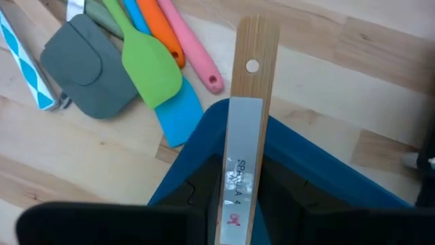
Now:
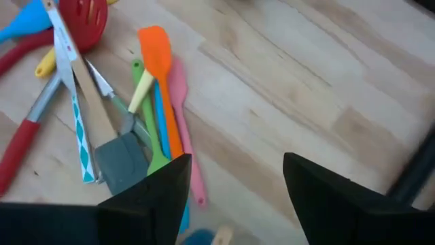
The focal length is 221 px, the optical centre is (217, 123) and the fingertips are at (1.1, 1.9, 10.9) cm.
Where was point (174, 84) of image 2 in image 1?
out of view
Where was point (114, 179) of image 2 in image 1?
[74, 83]
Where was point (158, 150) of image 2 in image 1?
[128, 25]
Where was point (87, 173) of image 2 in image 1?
[40, 94]
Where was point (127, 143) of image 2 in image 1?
[80, 29]
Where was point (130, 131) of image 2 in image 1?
[81, 16]
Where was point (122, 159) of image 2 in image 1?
[79, 55]
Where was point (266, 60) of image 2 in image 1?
out of view
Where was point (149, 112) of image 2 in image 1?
out of view
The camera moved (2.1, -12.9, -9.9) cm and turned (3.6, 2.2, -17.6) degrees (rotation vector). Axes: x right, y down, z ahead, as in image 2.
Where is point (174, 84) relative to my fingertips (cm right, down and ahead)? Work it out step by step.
Same point in image 1: out of view, so can't triangulate
Estimated depth ≈ 31.5 cm
Right of the camera = (x - centre x) * depth / focal length = (174 - 217) * 31.5 / 221 = -6.1 cm
Down from the camera = (y - centre y) * depth / focal length = (84 - 123) * 31.5 / 221 = -5.6 cm
Offset = (right, down, depth) - fingertips = (-6.1, -5.6, 31.5) - (1.1, 1.9, 10.9) = (-7.2, -7.5, 20.6) cm
Is that point where the fingertips would close? no
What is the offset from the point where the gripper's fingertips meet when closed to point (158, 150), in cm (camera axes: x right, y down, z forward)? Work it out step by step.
Same point in image 1: (128, 25)
Lens distortion: small
Without the rotation = (128, 25) rotated by (-3.6, -2.2, 17.6) degrees = (152, 17)
Parallax in y = 17 - 150 = -133 px
Pixels from centre = 17 - 123 = -106 px
Depth = (focal length * move down - pixels from centre * move ahead) / parallax = (221 * (-12.9) - (-106) * (-9.9)) / (-133) = (-2850.9 - 1049.4) / (-133) = -3900.3 / (-133) = 29.3 cm
Right of the camera = (x - centre x) * depth / focal length = (158 - 217) * 29.3 / 221 = -7.8 cm
Down from the camera = (y - centre y) * depth / focal length = (150 - 123) * 29.3 / 221 = 3.6 cm
Offset = (right, down, depth) - fingertips = (-7.8, 3.6, 29.3) - (1.1, 1.9, 10.9) = (-8.9, 1.7, 18.4) cm
Is that point where the fingertips would close? no
